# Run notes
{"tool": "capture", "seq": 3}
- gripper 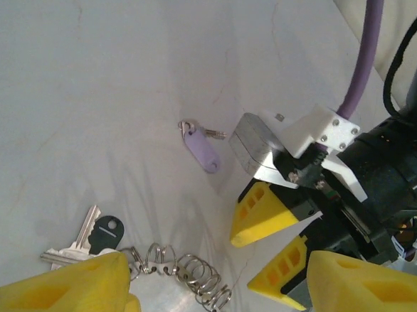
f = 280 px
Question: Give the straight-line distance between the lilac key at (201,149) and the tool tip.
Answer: About 187 millimetres

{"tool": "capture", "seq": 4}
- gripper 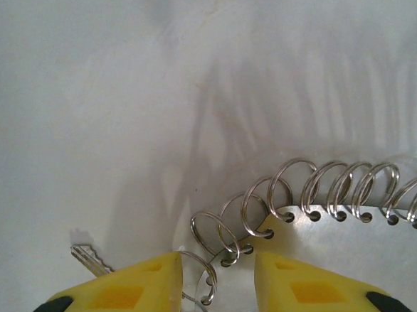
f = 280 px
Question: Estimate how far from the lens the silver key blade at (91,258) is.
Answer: About 115 millimetres

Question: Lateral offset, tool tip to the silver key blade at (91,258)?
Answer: 53 millimetres left

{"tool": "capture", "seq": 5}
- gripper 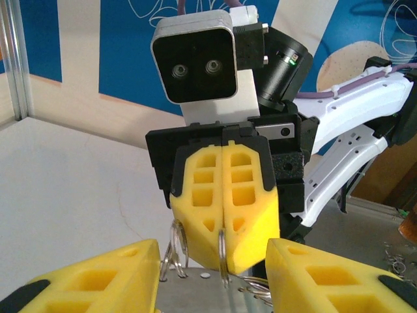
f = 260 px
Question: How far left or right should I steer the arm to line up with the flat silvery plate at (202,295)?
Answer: 4 millimetres left

